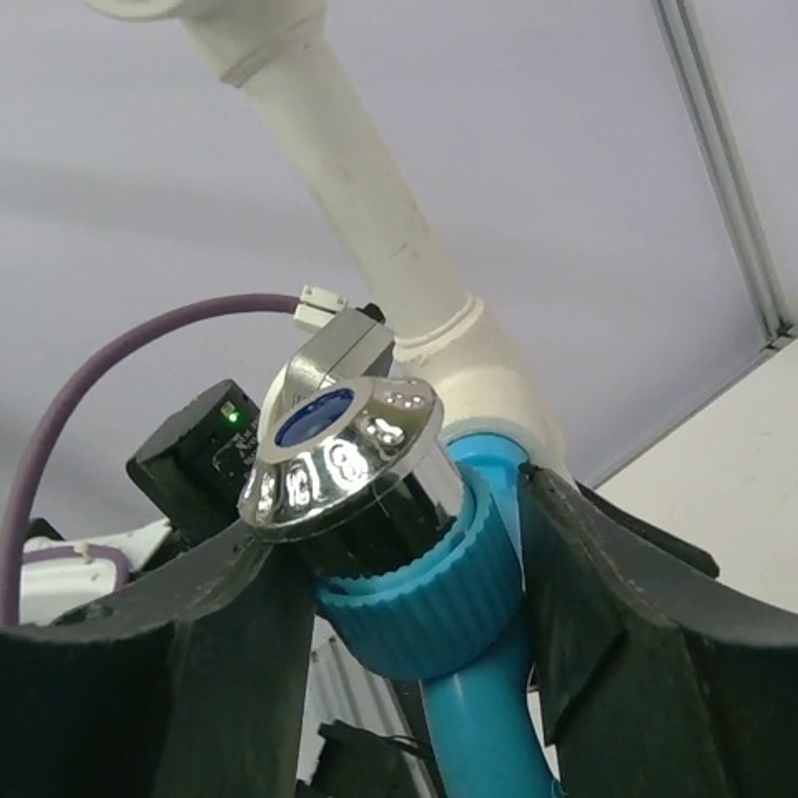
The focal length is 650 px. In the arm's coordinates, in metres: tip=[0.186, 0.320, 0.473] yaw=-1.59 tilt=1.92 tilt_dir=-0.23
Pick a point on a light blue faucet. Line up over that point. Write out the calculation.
Light blue faucet: at (396, 619)
Where the gripper would land: below the image
Offset right in the image ≈ 0.001 m
Offset up in the image ≈ -0.051 m, after correcting for the viewing angle (in raw pixels, the point is above the landing spot)
Image right, in the arm's axes = (cos(yaw), sin(yaw)) = (cos(-1.59), sin(-1.59)) = (-0.019, -1.000)
Image up, in the arm's axes = (-sin(yaw), cos(yaw)) = (1.000, -0.019)
Move = offset right × image right + offset up × image up = 0.001 × (-0.019, -1.000) + (-0.051) × (1.000, -0.019) = (-0.051, 0.000) m
Goal = tip + move = (0.186, 0.320) + (-0.051, 0.000) = (0.135, 0.320) m
Distance to move = √((-0.051)² + 0.000²) = 0.051 m
Lined up before the move (within 0.02 m)? 0.051 ≥ 0.02, so no
